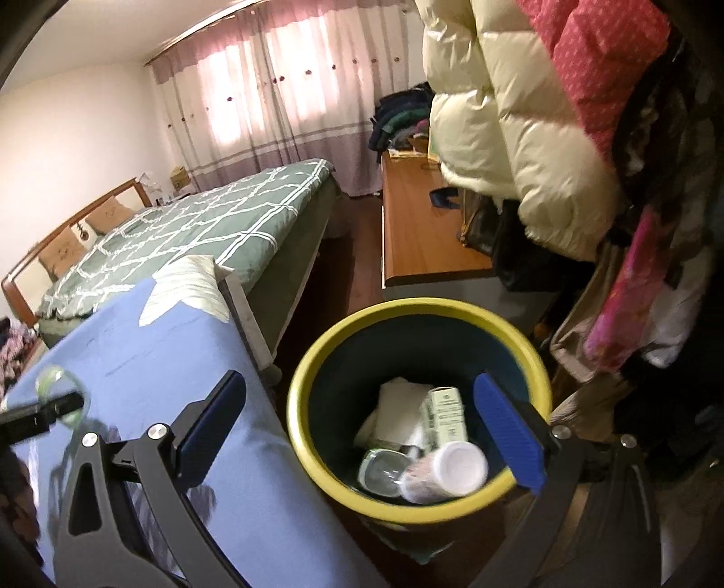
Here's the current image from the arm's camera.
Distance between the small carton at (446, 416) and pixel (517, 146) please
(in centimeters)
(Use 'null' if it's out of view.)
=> 27.2
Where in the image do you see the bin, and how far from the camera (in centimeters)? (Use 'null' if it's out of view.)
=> (317, 362), 27.2 cm
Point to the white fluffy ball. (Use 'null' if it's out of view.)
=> null
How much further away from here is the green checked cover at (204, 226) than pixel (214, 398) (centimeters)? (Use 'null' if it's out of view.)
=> 111.2
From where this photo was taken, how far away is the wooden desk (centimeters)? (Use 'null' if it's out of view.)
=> 74.5
